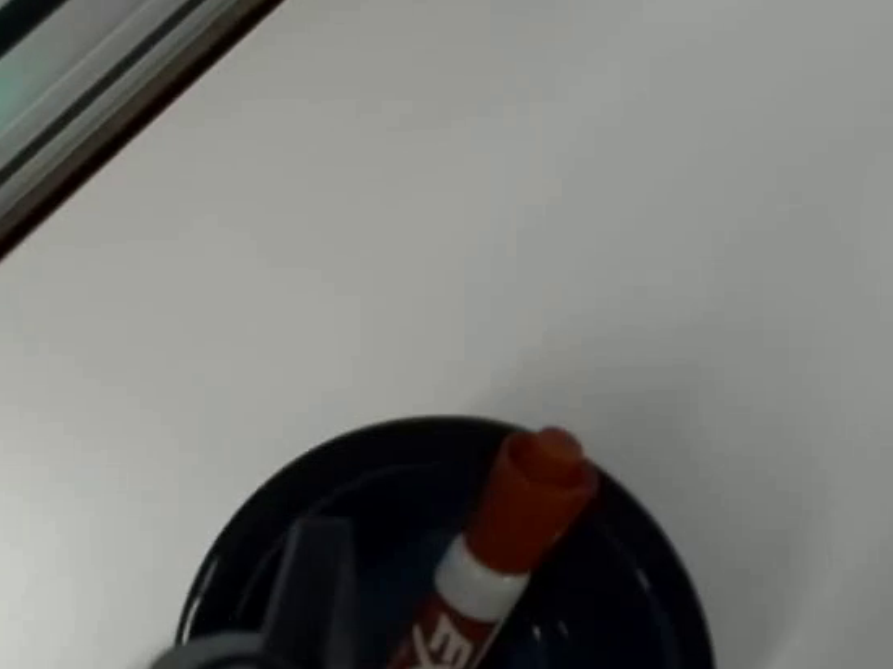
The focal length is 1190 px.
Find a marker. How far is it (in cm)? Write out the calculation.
Pixel: (536, 496)
Opposite edges: (441, 560), (511, 607)
Span in the image = √((511 − 441)² + (607 − 560)²) = 84 px
Actual span ≈ 1.6 cm
Distance = focal length × actual span ÷ span in the image = 1190 × 1.6 ÷ 84 = 22.7 cm
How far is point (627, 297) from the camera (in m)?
0.340
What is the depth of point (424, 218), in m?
0.332
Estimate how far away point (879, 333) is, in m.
0.353
